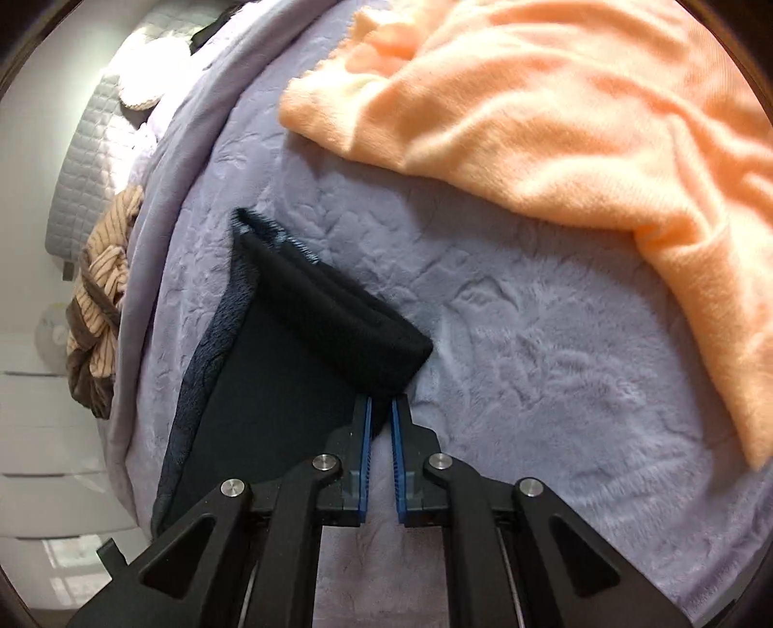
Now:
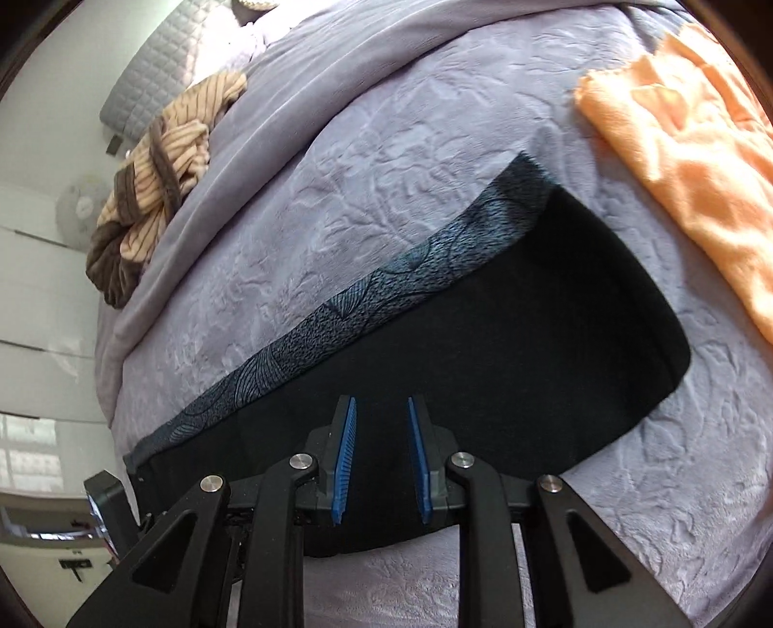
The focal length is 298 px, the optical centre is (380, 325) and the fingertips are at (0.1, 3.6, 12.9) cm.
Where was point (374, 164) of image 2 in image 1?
[193, 258]
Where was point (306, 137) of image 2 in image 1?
[163, 248]
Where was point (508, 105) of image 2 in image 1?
[259, 157]
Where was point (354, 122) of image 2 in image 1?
[185, 224]
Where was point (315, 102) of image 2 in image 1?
[156, 220]
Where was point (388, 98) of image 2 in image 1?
[198, 193]
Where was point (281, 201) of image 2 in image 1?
[161, 307]
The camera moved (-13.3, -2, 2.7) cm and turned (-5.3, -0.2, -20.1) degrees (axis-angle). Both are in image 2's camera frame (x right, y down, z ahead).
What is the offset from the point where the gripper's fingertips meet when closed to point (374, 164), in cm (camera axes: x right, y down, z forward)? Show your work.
Match in image 1: (193, 258)
Lens distortion: too large to triangulate
Depth by eye: about 19.4 cm
Right of the camera: about -0.5 cm
Down from the camera: about -11.8 cm
From the fingertips = (right, down, depth) - fingertips = (-0.5, -11.8, 19.4) - (0.1, 3.6, 12.9) = (-0.6, -15.4, 6.5) cm
Would the fingertips close on that exact spot? no
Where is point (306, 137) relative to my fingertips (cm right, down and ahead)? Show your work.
Match in image 1: (163, 248)
Lens distortion: too large to triangulate
Depth by eye: about 23.5 cm
Right of the camera: about -7.1 cm
Down from the camera: about -17.8 cm
From the fingertips = (right, down, depth) - fingertips = (-7.1, -17.8, 23.5) - (0.1, 3.6, 12.9) = (-7.2, -21.4, 10.6) cm
Would the fingertips close on that exact spot? no
